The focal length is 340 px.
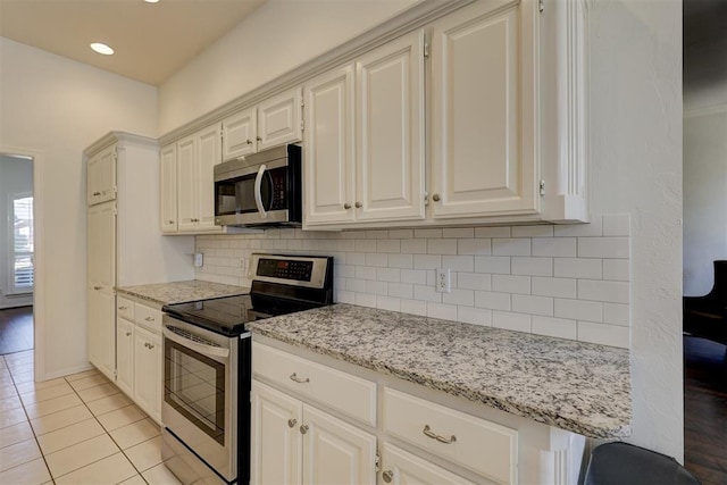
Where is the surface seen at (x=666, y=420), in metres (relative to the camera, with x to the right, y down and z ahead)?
(1.02, 0.60, 1.16)

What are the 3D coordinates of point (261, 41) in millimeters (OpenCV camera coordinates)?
(-770, -1523, 2605)

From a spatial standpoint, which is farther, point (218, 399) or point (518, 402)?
point (218, 399)

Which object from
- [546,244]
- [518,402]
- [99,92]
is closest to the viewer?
[518,402]

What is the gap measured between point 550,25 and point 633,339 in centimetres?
109

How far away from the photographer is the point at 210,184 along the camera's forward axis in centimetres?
255

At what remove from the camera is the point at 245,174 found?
2.14 m

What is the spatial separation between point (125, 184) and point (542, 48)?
318cm

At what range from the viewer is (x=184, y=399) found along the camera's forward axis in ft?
6.23

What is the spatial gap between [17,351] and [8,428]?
224 centimetres

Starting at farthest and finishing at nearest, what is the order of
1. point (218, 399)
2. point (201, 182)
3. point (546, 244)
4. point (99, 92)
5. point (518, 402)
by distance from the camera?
point (99, 92)
point (201, 182)
point (218, 399)
point (546, 244)
point (518, 402)

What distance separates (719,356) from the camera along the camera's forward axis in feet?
8.15

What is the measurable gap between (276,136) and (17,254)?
24.7 feet

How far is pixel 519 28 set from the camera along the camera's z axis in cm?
115

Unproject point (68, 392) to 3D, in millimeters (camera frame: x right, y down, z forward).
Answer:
(-2566, 1305, 2994)

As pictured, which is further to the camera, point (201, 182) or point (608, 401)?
point (201, 182)

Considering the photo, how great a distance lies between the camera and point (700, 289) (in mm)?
2439

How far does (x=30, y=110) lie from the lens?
10.4ft

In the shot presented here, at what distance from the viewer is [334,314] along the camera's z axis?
1.81 metres

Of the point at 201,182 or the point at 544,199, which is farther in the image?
the point at 201,182

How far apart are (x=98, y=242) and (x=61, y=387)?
1.33 meters

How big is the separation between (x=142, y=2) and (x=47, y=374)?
338 cm

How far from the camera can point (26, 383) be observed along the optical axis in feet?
10.4
